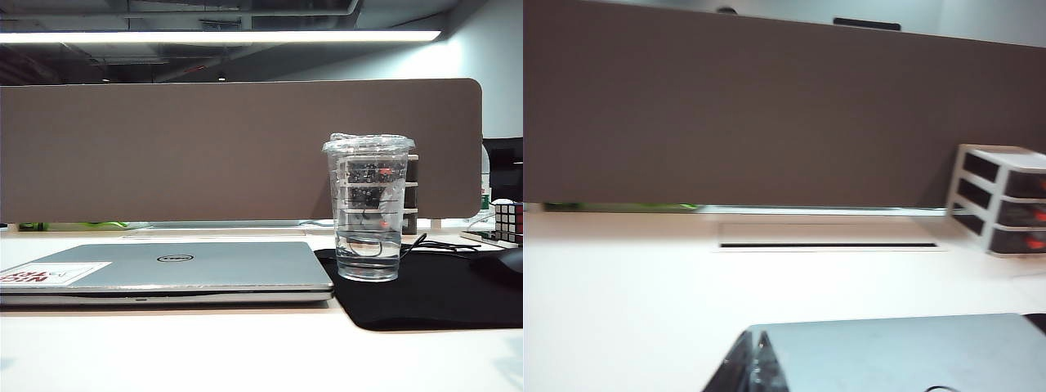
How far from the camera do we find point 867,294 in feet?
1.609

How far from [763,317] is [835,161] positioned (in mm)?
352

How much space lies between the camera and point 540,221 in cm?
61.8

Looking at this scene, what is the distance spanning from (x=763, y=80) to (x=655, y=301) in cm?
37.9

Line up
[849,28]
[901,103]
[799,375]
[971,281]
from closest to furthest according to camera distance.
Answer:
1. [799,375]
2. [971,281]
3. [849,28]
4. [901,103]

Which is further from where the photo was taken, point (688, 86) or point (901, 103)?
point (901, 103)

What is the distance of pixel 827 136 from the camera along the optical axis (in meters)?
0.668

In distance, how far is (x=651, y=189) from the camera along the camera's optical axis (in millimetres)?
663

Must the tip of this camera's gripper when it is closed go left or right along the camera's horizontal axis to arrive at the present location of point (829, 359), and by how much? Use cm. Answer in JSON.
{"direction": "right", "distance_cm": 4.5}

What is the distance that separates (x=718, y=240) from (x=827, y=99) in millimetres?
302

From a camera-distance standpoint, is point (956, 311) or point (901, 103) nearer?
point (956, 311)

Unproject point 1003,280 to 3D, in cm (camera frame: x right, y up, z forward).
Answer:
(31.3, -12.3, 55.0)

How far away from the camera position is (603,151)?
0.625 m

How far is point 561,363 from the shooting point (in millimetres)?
344

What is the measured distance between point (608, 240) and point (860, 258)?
0.392 meters

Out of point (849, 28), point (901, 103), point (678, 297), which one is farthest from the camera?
point (901, 103)

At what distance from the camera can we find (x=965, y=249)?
0.641 metres

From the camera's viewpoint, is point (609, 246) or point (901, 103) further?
point (901, 103)

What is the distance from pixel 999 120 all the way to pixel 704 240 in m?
0.581

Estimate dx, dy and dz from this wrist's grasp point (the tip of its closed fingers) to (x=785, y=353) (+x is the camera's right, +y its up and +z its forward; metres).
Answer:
(0.004, -0.109, 0.255)

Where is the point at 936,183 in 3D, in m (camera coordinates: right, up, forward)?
(0.287, 0.027, 0.734)

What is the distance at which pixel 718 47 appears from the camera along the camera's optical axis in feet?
1.919

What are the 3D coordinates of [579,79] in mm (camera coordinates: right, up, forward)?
(-327, 183, 575)

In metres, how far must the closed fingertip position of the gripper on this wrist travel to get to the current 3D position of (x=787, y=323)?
0.311

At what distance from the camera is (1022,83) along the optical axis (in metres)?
0.679

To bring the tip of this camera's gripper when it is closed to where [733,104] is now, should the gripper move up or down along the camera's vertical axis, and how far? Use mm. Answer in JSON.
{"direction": "up", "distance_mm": 193}

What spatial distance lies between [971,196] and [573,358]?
643 millimetres
